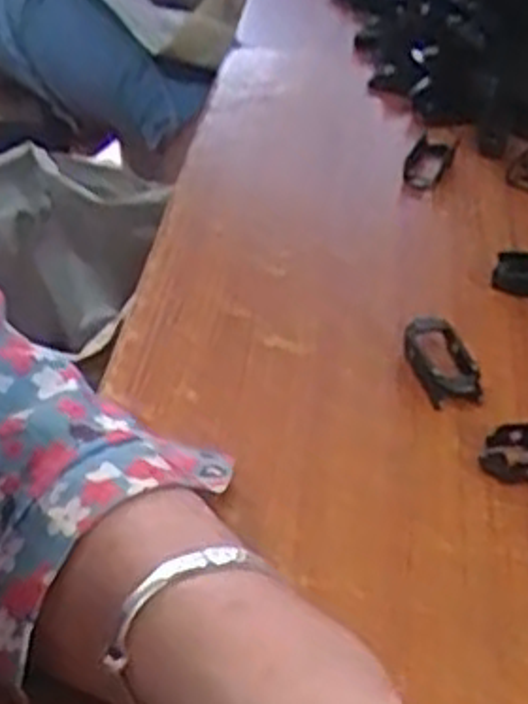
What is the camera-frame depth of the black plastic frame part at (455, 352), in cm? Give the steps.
Edge pixels: (420, 316), (469, 402)
Actual span parallel to the image plane: about 4.2 cm
Apparent span = sqrt((469 - 420)^2 + (402 - 316)^2) = 99 px
Focal length: about 1070 px
Distance from the camera = focal length * actual span / apparent span = 1070 * 4.2 / 99 = 45.4 cm
